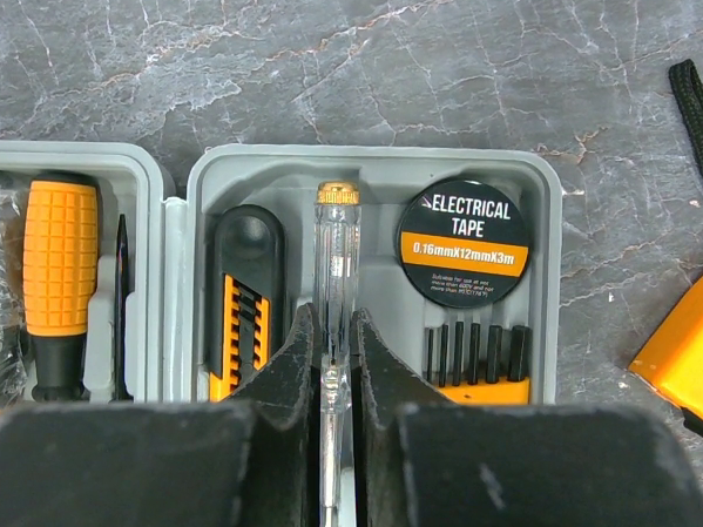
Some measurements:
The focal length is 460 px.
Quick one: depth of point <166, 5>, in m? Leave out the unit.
0.172
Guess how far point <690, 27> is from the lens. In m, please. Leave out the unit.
0.166
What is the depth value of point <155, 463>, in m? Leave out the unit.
0.032
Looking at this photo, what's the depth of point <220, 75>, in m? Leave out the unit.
0.172
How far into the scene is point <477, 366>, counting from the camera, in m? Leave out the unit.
0.155
